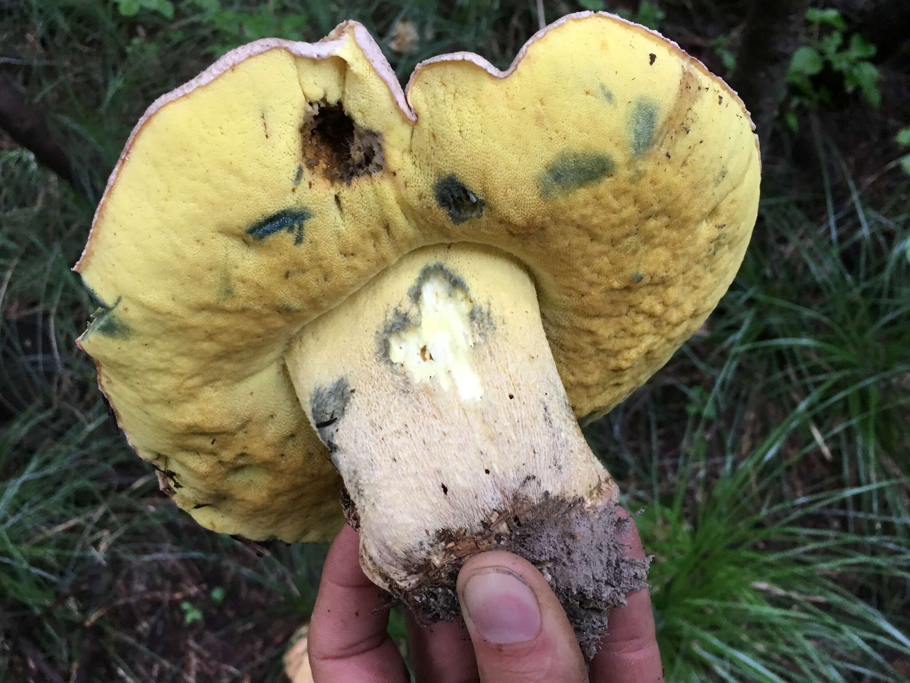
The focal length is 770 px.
### what is distance of the mushroom cap to the camera
Report lengths in centimetres.
around 14.1cm

### Given 20cm, is the mushroom stem nearer the camera than that? True or false?
true

### From the camera, how far is pixel (304, 103) in centimetres?
around 13.3cm

### Determine the distance from the mushroom cap at (386, 193) to the mushroom stem at (460, 436). Report lengths in centimetres.
around 5.2cm

### Estimate depth: pixel (607, 210). Report lengths in centimetres.
around 15.0cm

### Please report the distance between the lens and pixel (699, 116). Report lengths in centimetres.
around 14.7cm

### Looking at this photo, what's the depth of pixel (355, 266) in centimetres?
around 14.8cm

### How far is it from pixel (304, 103) over to pixel (355, 266) in centimetres?
around 3.1cm

